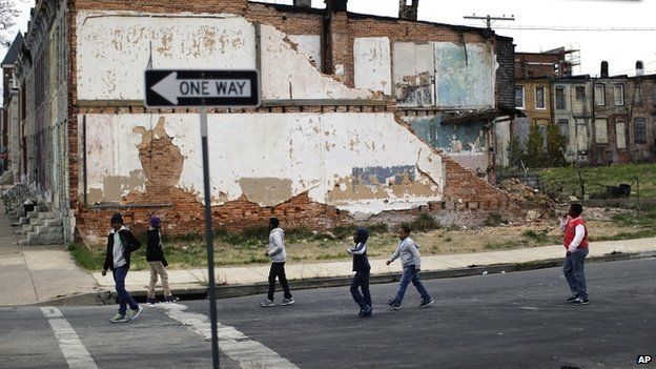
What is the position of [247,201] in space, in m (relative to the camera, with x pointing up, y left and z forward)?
(-0.49, 2.36, 27.39)

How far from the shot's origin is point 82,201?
84.9 ft

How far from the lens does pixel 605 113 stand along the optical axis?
233 feet

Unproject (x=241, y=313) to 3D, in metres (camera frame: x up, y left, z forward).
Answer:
(-2.04, 1.37, 14.72)

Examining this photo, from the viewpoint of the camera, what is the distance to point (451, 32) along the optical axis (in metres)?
32.3

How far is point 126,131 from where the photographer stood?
86.3ft

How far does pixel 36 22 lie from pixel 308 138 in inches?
553

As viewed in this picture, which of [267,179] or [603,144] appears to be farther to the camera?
[603,144]

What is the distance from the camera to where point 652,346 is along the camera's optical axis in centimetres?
1083

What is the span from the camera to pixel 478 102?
3291cm

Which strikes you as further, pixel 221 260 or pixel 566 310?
pixel 221 260

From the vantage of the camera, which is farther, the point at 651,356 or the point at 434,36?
the point at 434,36

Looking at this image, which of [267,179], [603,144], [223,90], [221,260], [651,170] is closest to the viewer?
[223,90]

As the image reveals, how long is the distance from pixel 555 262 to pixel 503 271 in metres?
1.46

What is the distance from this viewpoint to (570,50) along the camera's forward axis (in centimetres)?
7862

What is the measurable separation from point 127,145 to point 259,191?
4.04 meters

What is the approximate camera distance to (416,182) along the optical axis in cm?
2906

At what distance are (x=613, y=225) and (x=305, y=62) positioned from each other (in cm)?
1082

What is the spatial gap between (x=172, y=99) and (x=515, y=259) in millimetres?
16226

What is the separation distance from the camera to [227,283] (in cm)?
1884

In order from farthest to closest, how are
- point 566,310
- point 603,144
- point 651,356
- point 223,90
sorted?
1. point 603,144
2. point 566,310
3. point 651,356
4. point 223,90

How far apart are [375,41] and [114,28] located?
9022 millimetres

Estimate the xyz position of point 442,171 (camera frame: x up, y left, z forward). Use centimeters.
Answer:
(40, -359, 2933)
